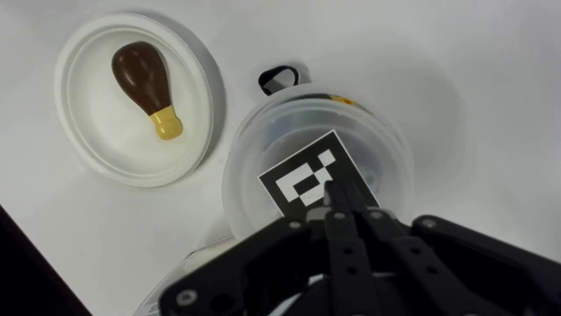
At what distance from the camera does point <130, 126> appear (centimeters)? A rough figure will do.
About 30 centimeters.
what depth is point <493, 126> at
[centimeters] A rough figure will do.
About 25 centimeters.
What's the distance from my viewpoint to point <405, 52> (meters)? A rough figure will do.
About 0.24 meters.
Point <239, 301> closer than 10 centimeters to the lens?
Yep.
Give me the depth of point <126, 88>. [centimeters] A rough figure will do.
About 28 centimeters.
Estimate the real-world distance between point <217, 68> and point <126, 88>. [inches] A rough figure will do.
About 3 inches.
